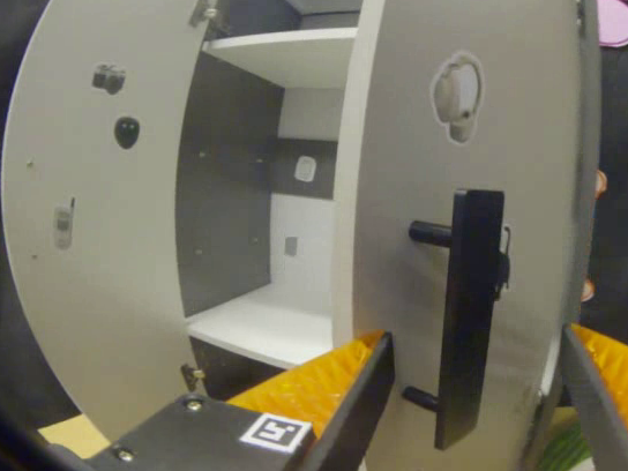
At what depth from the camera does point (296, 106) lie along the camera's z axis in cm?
70.5

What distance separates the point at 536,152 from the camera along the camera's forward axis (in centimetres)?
21.8

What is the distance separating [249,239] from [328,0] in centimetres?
51.9

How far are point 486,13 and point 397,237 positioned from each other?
163 mm

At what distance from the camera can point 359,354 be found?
0.460 ft

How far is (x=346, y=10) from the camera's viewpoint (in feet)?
1.997

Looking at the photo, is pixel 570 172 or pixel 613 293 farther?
pixel 613 293

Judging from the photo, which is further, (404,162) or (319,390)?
(404,162)

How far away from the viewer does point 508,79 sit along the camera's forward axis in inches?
7.40

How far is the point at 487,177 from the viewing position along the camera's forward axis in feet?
0.629

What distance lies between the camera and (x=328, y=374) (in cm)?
12.5

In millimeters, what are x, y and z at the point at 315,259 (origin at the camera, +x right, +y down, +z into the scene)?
(2, 53, 746)

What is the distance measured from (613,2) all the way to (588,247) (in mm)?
673

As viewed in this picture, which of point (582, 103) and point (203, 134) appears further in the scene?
point (203, 134)

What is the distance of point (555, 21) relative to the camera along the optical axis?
0.685ft

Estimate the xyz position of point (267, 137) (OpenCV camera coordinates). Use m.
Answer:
(-0.098, -0.202, 0.690)

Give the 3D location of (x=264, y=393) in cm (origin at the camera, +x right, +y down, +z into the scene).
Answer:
(-2.2, 5.9, 11.5)

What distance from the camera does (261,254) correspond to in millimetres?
739

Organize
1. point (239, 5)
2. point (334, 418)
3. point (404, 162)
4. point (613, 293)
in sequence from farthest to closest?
point (613, 293) > point (239, 5) > point (404, 162) > point (334, 418)

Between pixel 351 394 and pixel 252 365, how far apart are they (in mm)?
619

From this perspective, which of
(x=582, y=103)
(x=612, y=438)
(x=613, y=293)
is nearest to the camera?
(x=612, y=438)

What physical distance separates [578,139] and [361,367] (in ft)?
0.957

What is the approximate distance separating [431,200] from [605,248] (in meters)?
0.645
